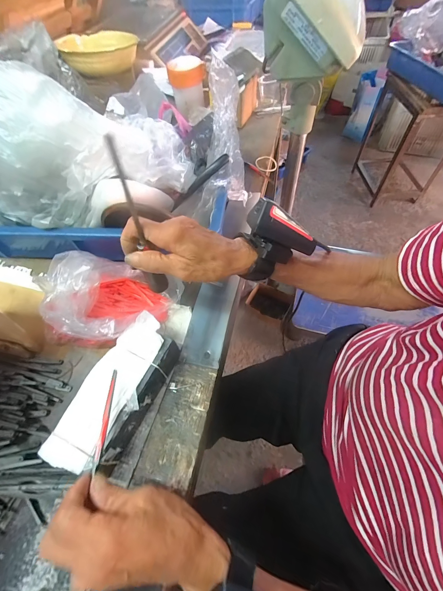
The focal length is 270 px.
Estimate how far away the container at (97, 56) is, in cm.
67.0
